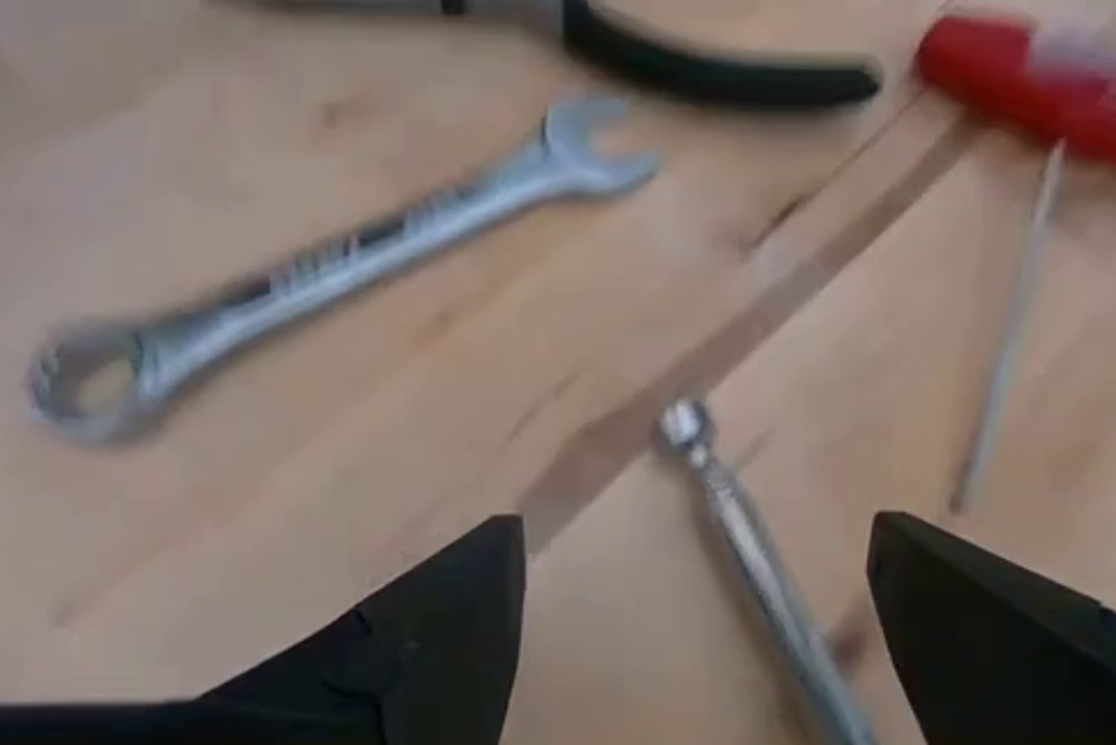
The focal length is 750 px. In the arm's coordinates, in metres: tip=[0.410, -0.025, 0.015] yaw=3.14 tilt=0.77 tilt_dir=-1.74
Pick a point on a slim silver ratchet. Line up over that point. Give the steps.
Slim silver ratchet: pixel (775, 587)
Where the gripper would land: (668, 583)
Offset right in the picture: about 0.017 m
Offset up in the picture: about -0.001 m
Picture right, in the arm's axes = (cos(yaw), sin(yaw)) = (cos(3.14), sin(3.14)) = (-1.000, 0.002)
Picture up, in the arm's axes = (-sin(yaw), cos(yaw)) = (-0.002, -1.000)
Move = offset right * picture right + offset up * picture up = 0.017 * (-1.000, 0.002) + (-0.001) * (-0.002, -1.000) = (-0.017, 0.001) m
New position = tip + move = (0.410, -0.025) + (-0.017, 0.001) = (0.393, -0.024) m
Distance to move = sqrt((-0.017)^2 + 0.001^2) = 0.017 m
Lined up already (within 0.02 m)? 0.017 < 0.02, so yes
